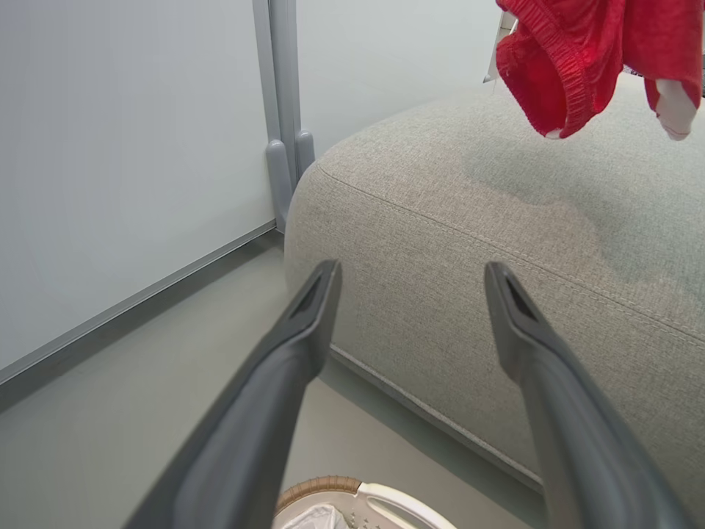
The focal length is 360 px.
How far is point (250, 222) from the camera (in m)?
0.67
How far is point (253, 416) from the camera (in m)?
0.06
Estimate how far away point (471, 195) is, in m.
0.34
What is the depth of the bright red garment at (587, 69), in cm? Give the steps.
Physical size ~ 13.4 cm
Edge pixels: (498, 69), (700, 69)
Size in the image = 700 - 498 = 202 px
Distance from the camera = focal length * physical size / size in the image = 360 * 13.4 / 202 = 23.9 cm
